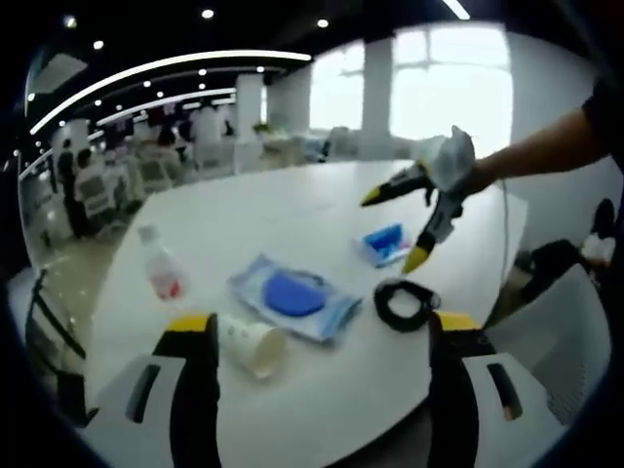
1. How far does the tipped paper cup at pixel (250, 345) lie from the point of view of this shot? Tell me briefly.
Around 0.192 meters.
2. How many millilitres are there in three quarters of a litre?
There are 750 millilitres in three quarters of a litre.
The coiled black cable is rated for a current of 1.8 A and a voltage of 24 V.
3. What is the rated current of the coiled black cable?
1.8 A
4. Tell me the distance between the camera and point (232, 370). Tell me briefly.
Close to 0.210 meters.
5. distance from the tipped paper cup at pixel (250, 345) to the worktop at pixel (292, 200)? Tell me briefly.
Estimated: 0.589 meters.
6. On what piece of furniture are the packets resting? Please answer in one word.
Table
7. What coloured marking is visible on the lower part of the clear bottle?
The bottle has a red marking on its lower part.
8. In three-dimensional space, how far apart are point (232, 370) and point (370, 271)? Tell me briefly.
Best guess: 0.313 meters.
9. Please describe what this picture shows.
The picture shows a bottle, a paper cup, two packets and a coiled dark cable in a large indoor space, while an arm on the right extends a gripper towards them.
